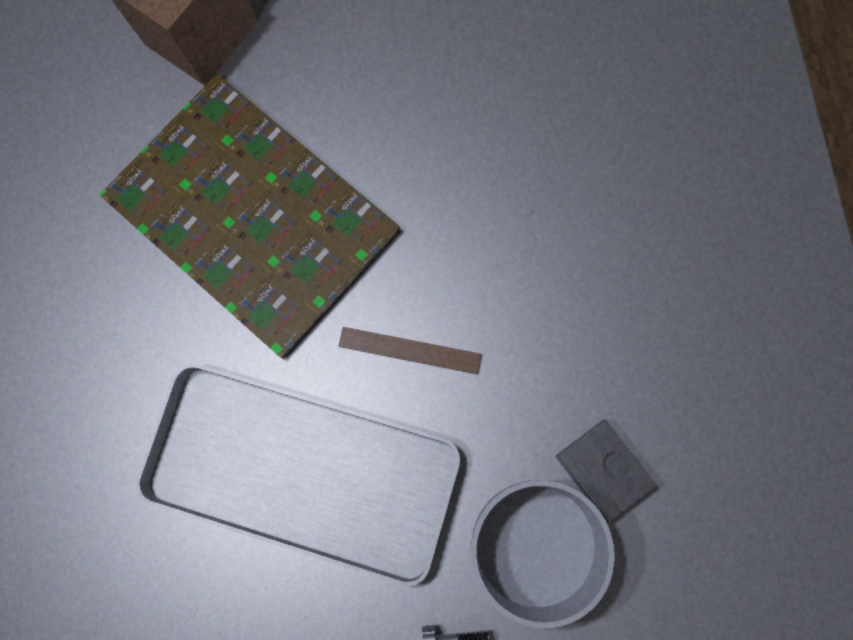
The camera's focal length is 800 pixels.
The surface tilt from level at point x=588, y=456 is 0°.
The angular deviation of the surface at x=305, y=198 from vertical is 90°.
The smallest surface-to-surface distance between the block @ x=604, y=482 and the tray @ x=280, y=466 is 83 mm.
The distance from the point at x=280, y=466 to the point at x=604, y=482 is 282 mm.
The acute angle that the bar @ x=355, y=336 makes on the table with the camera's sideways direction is 12°.
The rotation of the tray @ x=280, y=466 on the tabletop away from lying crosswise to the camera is 17°.
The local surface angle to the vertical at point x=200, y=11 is 0°.
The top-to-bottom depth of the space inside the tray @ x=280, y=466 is 24 mm.
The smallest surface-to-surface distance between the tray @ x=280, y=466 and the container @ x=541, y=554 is 26 mm.
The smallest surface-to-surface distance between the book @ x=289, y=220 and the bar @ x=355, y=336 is 21 mm.
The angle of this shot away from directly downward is 11°.
